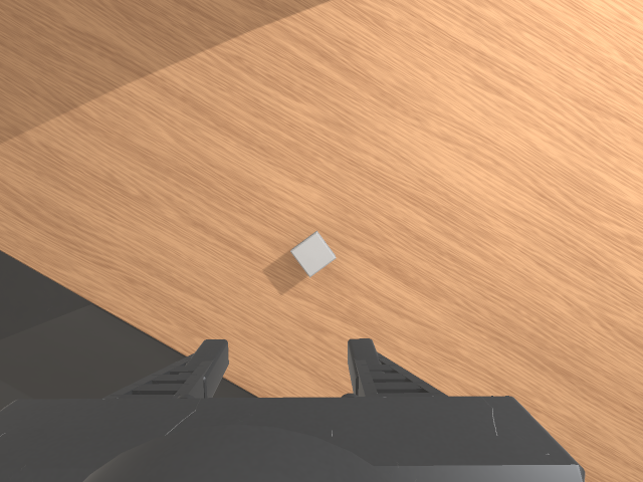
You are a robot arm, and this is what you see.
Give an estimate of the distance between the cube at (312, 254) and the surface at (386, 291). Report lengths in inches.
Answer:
Around 3.7 in.
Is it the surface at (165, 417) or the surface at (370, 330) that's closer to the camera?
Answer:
The surface at (165, 417).
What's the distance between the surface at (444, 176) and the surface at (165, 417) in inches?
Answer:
Around 14.2 in.
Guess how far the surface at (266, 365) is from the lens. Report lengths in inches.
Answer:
Around 15.3 in.
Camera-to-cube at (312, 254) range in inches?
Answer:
Around 13.6 in.
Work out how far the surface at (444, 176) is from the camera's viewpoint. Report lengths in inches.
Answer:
Around 14.7 in.
